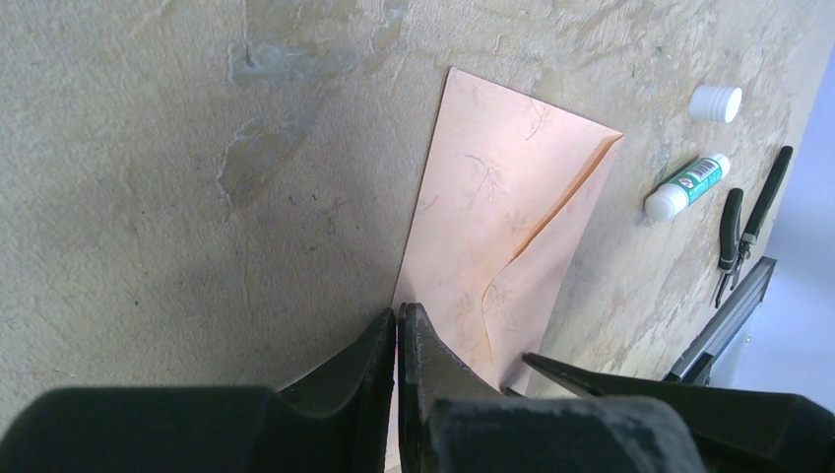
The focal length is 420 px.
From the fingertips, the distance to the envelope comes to 7.4 centimeters.
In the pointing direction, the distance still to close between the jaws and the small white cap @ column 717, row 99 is 14.0 centimeters.
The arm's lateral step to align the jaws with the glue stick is 16.8 centimeters right.
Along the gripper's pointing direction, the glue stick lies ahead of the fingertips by 11.3 centimeters.
